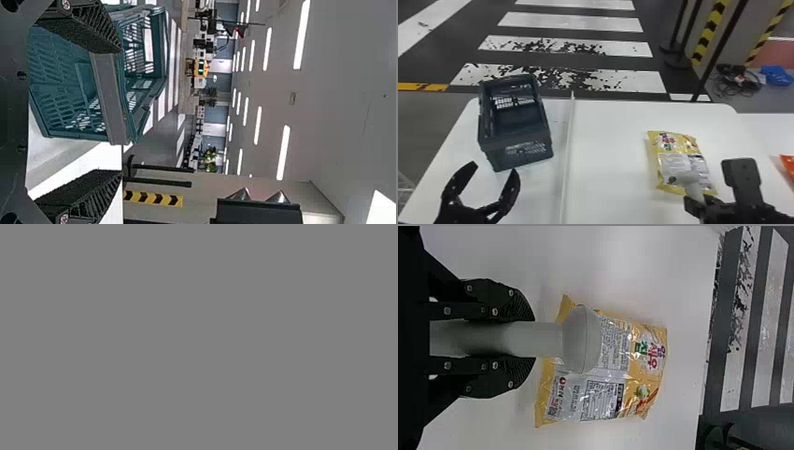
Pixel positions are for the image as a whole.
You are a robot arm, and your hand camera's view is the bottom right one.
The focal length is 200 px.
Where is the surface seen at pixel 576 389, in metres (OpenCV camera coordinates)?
(-0.030, 0.071, 0.274)

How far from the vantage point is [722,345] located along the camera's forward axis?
6.628 feet

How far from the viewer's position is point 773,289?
8.559 feet

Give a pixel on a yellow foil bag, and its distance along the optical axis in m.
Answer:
(610, 388), 0.299 m

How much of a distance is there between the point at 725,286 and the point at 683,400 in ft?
6.338

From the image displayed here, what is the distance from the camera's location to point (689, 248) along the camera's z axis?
0.480 meters

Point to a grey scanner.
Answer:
[582, 340]

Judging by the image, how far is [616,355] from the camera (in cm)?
30.3

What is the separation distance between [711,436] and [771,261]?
7.435 ft

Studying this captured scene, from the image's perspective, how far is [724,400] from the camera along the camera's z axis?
2105 millimetres

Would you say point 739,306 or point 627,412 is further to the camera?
point 739,306

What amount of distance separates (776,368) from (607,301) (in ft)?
11.575

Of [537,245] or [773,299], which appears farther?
[773,299]

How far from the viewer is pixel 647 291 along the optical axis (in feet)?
1.364

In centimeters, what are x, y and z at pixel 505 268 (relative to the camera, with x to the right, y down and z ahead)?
(-12.7, -9.3, 27.4)

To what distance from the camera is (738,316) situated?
215.8 centimetres

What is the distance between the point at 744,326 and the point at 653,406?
7.719 feet

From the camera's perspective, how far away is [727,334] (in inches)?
81.40

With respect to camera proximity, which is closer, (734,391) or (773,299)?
(734,391)
